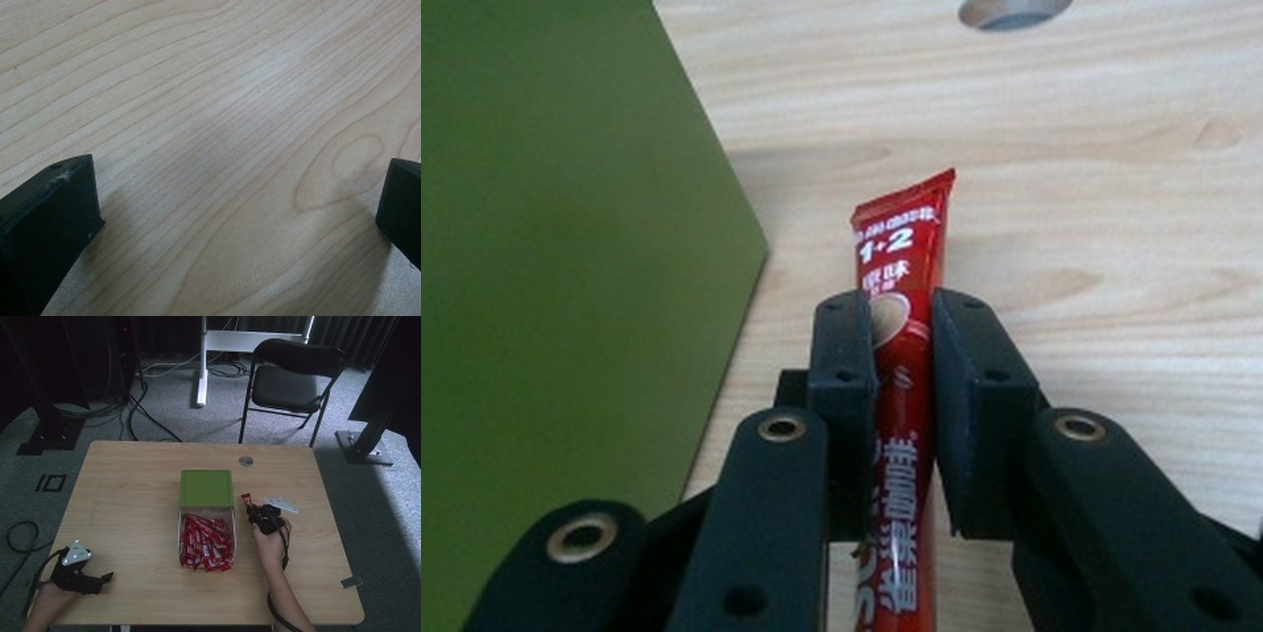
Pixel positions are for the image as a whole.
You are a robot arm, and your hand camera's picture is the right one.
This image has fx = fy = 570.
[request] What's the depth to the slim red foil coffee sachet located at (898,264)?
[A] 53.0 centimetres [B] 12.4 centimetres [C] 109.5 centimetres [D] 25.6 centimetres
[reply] [B] 12.4 centimetres
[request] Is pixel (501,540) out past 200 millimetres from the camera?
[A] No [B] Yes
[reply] [A] No
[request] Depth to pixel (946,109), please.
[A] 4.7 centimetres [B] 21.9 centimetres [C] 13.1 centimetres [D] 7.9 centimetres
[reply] [B] 21.9 centimetres
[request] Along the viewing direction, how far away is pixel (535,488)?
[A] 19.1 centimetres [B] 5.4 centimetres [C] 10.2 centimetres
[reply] [C] 10.2 centimetres
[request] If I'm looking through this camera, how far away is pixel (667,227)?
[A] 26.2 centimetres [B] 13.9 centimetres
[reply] [B] 13.9 centimetres
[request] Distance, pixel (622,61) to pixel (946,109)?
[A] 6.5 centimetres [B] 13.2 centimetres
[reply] [B] 13.2 centimetres
